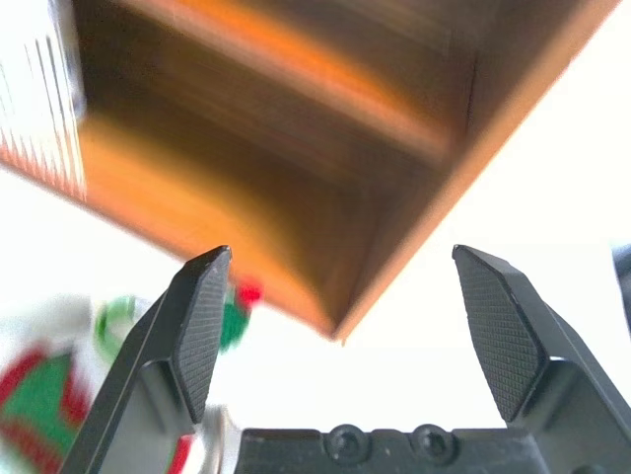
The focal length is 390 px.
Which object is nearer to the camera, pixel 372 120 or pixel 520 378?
pixel 520 378

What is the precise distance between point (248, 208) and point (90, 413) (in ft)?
0.96

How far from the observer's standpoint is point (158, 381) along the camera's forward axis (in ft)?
0.23

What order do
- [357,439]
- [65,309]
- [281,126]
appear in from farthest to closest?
[281,126] > [65,309] > [357,439]

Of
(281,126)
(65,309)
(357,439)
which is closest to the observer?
(357,439)

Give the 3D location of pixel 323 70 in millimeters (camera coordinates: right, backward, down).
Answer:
(6, -178, -76)

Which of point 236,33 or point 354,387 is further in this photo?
point 354,387

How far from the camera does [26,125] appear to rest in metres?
0.27

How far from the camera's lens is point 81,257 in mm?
275

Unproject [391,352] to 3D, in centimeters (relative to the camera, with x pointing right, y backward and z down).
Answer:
(6.4, -30.4, 9.0)

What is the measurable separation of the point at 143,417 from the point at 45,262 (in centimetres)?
24.8

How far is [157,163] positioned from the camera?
350mm

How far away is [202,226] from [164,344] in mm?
255

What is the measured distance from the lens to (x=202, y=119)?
1.392 feet

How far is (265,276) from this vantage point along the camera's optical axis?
0.30 m

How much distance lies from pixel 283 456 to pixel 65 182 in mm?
313

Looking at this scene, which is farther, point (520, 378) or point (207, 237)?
point (207, 237)

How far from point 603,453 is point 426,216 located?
0.14m

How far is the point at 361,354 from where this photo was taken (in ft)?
0.99

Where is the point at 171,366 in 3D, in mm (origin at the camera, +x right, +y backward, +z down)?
(-25, -70, 24)

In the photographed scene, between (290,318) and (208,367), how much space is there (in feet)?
0.72

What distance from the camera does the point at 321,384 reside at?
11.02 inches

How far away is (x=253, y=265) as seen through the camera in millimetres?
306
